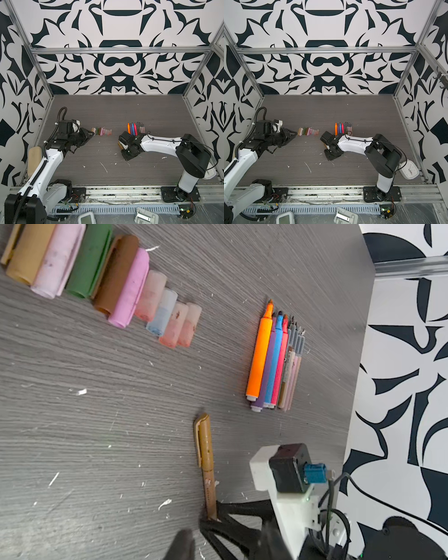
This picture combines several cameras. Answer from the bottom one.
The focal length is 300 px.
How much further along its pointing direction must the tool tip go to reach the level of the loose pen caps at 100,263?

Around 159 millimeters forward.

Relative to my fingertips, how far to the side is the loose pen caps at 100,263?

Estimate: 83 millimeters left.

